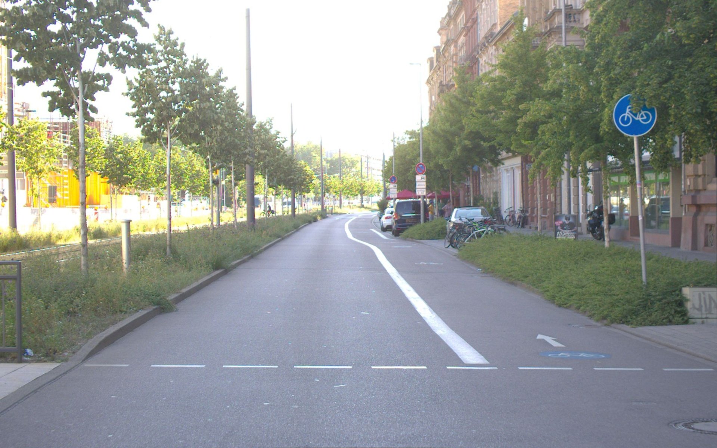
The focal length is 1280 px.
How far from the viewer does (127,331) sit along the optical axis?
14730mm

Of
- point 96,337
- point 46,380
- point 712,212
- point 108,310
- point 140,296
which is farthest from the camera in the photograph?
point 712,212

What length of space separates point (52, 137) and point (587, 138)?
35.0 m

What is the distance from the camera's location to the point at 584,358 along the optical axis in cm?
1353

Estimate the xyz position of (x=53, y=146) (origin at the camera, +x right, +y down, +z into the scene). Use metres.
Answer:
(-13.95, -3.35, 58.98)

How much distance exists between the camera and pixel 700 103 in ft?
56.3

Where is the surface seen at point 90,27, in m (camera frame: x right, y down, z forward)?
(-3.90, -2.80, 18.80)

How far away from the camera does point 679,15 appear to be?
65.8 ft

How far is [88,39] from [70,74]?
2.04ft

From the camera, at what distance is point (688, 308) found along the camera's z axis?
56.3 feet

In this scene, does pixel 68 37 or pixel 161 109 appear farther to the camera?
pixel 161 109

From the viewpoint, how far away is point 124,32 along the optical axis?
19271 millimetres

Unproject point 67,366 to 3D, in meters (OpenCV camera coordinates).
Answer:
(-2.76, 1.39, 12.23)

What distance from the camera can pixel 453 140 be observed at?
59399 mm

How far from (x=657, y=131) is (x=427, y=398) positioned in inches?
339

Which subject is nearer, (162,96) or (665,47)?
(665,47)

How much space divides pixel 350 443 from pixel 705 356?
21.5ft

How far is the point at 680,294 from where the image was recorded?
1738 centimetres

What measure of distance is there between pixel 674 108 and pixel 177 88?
43.3ft

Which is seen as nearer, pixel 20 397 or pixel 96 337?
pixel 20 397

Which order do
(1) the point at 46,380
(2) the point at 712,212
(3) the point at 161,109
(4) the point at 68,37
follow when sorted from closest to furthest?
(1) the point at 46,380
(4) the point at 68,37
(3) the point at 161,109
(2) the point at 712,212

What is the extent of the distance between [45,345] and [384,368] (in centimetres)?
356

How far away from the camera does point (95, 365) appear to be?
12415mm
